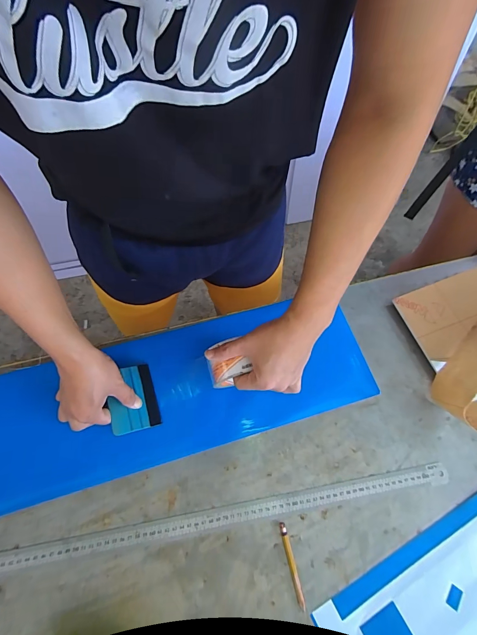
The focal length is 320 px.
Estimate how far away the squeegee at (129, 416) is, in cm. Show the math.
Edge pixels: (122, 367), (137, 431)
Actual size across the view ≈ 9.9 cm
Apparent size = √((137 - 122)² + (431 - 367)²) = 66 px
Depth = focal length · actual size / apparent size = 320 · 9.9 / 66 = 48.0 cm
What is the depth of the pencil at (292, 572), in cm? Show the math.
Edge pixels: (281, 521), (304, 611)
Actual size across the view ≈ 12.3 cm
Apparent size = √((304 - 281)² + (611 - 521)²) = 93 px
Depth = focal length · actual size / apparent size = 320 · 12.3 / 93 = 42.3 cm
